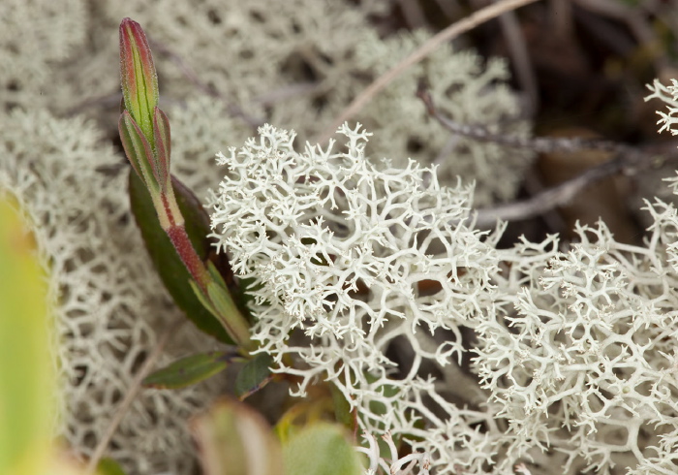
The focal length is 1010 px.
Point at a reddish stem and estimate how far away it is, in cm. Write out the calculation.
Pixel: (188, 255)
Edge pixels: (171, 225), (206, 294)
Size in pixels = sqrt((206 - 171)^2 + (294 - 225)^2) = 77 px
Actual size: about 1.0 cm
Depth = focal length * actual size / size in pixels = 1010 * 1.0 / 77 = 13.1 cm
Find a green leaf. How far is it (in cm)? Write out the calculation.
Pixel: (169, 256)
Edge pixels: (133, 173), (218, 339)
Size in pixels = sqrt((218 - 133)^2 + (339 - 173)^2) = 186 px
Actual size: about 2.8 cm
Depth = focal length * actual size / size in pixels = 1010 * 2.8 / 186 = 15.2 cm
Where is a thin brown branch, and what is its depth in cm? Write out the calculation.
Pixel: (515, 141)
Edge pixels: (426, 110), (630, 148)
Size in pixels = sqrt((630 - 426)^2 + (148 - 110)^2) = 208 px
Actual size: about 3.5 cm
Depth = focal length * actual size / size in pixels = 1010 * 3.5 / 208 = 17.0 cm
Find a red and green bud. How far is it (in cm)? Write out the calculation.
Pixel: (159, 178)
Edge pixels: (121, 24), (243, 347)
Size in pixels = sqrt((243 - 121)^2 + (347 - 24)^2) = 345 px
Actual size: about 4.4 cm
Depth = focal length * actual size / size in pixels = 1010 * 4.4 / 345 = 12.9 cm
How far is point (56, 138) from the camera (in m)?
0.165
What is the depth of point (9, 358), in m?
0.103
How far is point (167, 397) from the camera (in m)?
0.165
